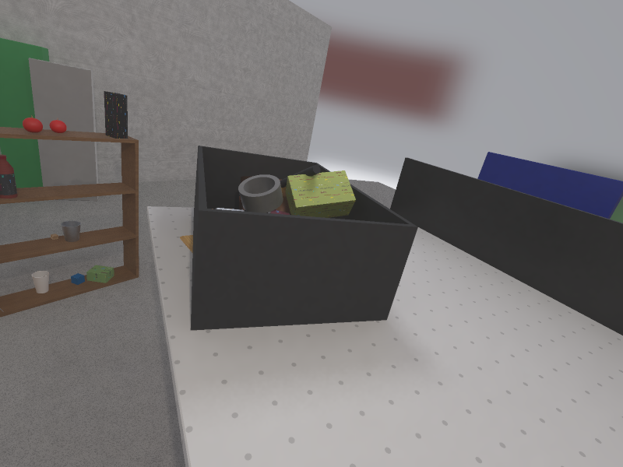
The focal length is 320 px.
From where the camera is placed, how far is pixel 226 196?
3.489 feet

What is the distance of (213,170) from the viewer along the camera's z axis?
3.335 feet

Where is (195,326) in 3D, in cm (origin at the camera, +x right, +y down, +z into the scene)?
(-20.0, 16.0, 54.4)

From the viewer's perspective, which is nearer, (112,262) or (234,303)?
(234,303)

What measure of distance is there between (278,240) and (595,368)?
2.389 feet

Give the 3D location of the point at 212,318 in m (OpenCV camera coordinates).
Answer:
(-0.171, 0.148, 0.549)

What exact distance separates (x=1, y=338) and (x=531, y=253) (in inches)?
82.53

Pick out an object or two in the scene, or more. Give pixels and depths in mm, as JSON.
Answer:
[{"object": "box", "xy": [320, 194], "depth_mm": 744}]

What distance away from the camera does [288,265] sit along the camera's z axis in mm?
554

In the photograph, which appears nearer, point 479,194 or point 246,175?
point 246,175

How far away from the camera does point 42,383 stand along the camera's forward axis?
1.205 meters

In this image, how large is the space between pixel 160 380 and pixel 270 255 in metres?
1.119

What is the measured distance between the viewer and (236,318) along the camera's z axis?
56.5 centimetres

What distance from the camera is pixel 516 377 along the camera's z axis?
597mm

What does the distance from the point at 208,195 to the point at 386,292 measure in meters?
0.677

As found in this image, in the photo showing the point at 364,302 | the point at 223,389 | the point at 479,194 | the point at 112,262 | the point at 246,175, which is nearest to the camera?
the point at 223,389

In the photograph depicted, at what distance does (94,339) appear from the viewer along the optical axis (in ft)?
4.739

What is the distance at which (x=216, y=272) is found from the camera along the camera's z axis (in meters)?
0.516
